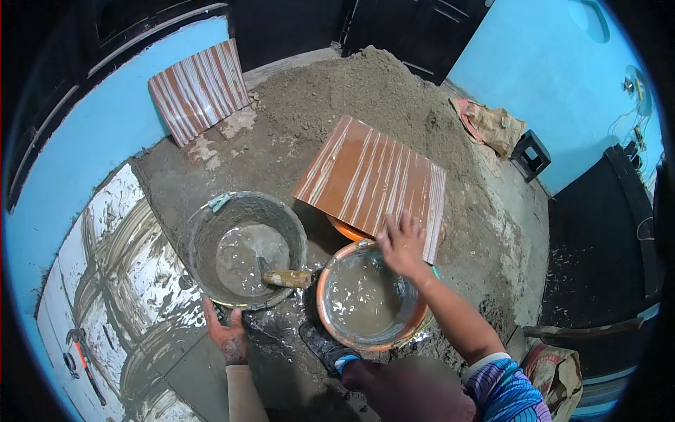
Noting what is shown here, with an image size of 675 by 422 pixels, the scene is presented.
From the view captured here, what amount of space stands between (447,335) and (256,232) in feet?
1.78

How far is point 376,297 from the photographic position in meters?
0.56

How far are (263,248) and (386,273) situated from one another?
1.161ft

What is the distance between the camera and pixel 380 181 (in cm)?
57.8

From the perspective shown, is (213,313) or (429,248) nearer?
(213,313)

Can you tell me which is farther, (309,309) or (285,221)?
(309,309)

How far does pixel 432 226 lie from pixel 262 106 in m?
0.89

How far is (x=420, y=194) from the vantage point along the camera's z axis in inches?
23.53

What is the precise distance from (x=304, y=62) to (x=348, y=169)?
3.399 feet

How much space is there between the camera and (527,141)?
115.8 centimetres

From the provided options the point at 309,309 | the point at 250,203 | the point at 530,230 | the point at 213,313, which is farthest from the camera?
the point at 530,230

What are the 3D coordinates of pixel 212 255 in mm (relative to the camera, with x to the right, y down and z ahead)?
(-342, 116, 510)

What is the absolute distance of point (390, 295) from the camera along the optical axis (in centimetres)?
56.8

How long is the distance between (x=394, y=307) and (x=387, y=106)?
2.481 feet

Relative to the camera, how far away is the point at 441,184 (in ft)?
2.10

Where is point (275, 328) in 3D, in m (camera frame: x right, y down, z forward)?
(-0.184, 0.335, 0.548)

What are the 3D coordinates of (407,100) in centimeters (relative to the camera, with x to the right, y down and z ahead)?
(28.8, -47.4, 79.7)

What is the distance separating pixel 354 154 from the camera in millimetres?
591

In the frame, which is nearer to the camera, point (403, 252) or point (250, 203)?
point (403, 252)

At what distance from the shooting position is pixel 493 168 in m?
1.13

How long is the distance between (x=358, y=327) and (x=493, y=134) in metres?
1.47

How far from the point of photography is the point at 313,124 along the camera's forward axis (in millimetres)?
855

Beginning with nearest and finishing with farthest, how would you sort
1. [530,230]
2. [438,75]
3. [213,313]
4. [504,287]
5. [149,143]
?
1. [213,313]
2. [149,143]
3. [504,287]
4. [530,230]
5. [438,75]
